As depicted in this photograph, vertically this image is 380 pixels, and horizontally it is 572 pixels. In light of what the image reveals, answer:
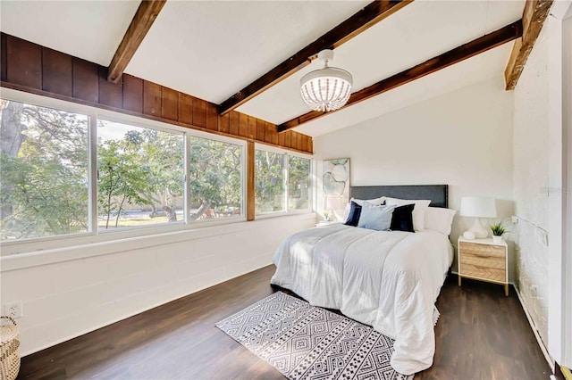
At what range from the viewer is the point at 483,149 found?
332cm

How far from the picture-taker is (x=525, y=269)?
2469 mm

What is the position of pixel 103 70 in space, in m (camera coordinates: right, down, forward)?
(-1.68, -1.11, 2.21)

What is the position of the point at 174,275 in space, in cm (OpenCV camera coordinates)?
(-125, 96, 271)

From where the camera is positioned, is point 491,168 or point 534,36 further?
point 491,168

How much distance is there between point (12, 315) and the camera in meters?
1.76

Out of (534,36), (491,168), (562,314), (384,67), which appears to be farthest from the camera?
(491,168)

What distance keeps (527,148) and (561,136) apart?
112cm

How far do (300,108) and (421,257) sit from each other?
2570 millimetres

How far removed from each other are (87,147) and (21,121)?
432 millimetres

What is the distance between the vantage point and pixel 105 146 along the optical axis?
7.54 ft

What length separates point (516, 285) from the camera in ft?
9.61

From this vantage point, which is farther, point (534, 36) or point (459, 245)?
point (459, 245)

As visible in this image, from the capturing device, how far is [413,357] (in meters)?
1.64

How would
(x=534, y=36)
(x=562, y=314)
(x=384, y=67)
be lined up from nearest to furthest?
(x=562, y=314)
(x=534, y=36)
(x=384, y=67)

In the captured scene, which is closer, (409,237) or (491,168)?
(409,237)

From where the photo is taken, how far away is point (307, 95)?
2.06 metres

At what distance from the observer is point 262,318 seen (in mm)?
2293

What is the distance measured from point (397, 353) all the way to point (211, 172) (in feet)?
9.04

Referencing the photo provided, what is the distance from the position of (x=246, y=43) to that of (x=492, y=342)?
10.5 ft

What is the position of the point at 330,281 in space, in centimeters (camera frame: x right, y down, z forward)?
(44, 92, 242)

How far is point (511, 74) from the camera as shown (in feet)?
8.95

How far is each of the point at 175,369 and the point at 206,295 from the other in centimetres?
116
